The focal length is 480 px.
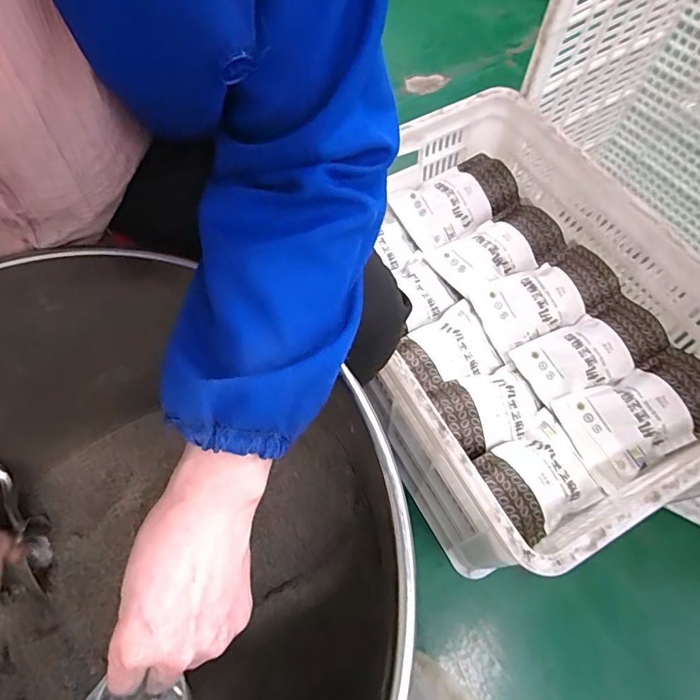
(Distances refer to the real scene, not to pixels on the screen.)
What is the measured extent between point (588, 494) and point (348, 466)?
0.333 meters

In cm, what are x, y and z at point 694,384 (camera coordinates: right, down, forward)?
(47.1, 4.7, 65.4)

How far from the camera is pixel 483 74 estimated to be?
1445 mm

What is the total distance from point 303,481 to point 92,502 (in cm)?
32.2

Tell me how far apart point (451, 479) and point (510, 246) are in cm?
40.4

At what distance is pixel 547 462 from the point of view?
2.006 feet

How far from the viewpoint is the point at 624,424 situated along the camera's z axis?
0.655m

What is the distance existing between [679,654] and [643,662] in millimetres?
59

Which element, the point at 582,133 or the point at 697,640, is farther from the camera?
the point at 582,133

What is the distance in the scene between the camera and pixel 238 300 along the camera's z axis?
0.308m

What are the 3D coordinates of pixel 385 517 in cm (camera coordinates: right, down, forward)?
(3.3, 15.9, 45.5)

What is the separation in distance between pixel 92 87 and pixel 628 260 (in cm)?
78.3

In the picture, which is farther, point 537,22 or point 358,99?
point 537,22

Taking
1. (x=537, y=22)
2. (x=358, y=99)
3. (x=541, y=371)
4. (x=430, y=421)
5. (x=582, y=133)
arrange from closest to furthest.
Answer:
1. (x=358, y=99)
2. (x=430, y=421)
3. (x=541, y=371)
4. (x=582, y=133)
5. (x=537, y=22)

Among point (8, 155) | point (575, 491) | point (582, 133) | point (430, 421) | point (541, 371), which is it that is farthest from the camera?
point (582, 133)

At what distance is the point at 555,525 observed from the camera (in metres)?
0.601

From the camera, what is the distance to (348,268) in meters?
0.326

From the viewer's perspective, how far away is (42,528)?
2.069 ft

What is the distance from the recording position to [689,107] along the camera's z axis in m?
0.943

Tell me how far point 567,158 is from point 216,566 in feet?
2.513

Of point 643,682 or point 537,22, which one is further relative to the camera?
point 537,22

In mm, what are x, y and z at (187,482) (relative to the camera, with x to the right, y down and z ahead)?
(-97, 79, 287)

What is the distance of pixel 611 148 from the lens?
1.095 metres
